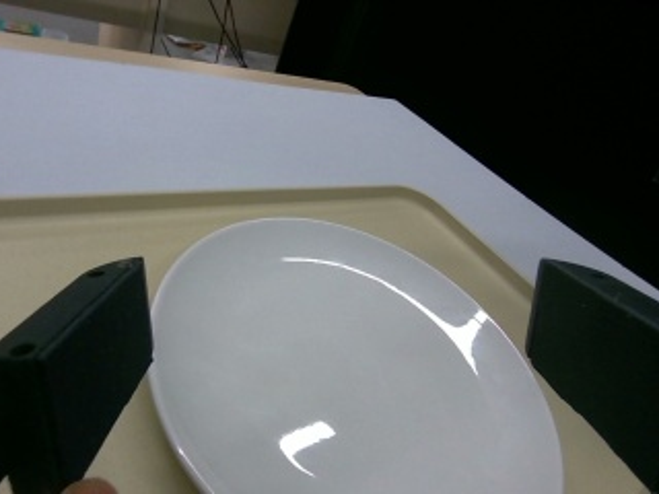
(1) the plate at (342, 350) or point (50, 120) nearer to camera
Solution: plate at (342, 350)
